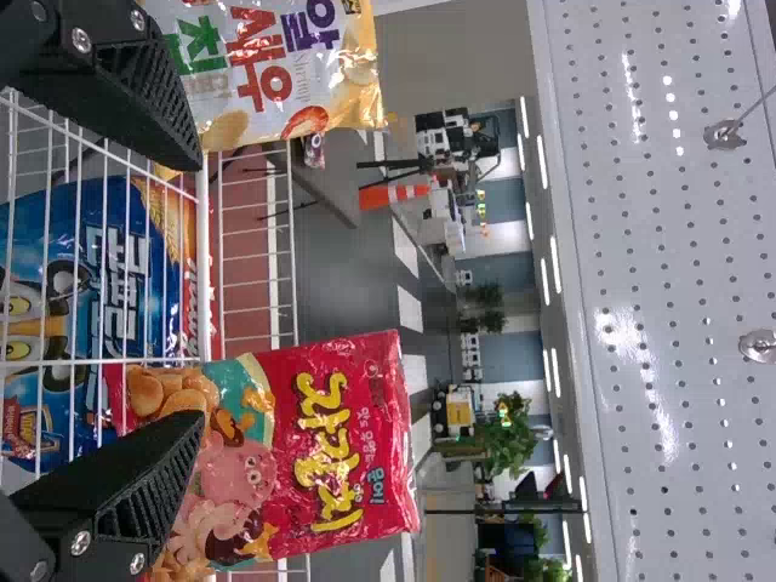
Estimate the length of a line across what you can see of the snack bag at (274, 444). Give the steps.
Real size ≈ 15.9 cm
Edge pixels: (261, 353), (291, 554)
Size in pixels = sqrt((291 - 261)^2 + (554 - 353)^2) = 203 px
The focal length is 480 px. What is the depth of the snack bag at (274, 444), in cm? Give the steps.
Distance = focal length * real size / size in pixels = 480 * 15.9 / 203 = 37.6 cm
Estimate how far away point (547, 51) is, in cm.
43.0
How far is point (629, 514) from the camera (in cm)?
35.7
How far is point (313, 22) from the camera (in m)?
0.428
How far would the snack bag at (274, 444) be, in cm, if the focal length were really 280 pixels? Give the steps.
Distance = focal length * real size / size in pixels = 280 * 15.9 / 203 = 21.9 cm
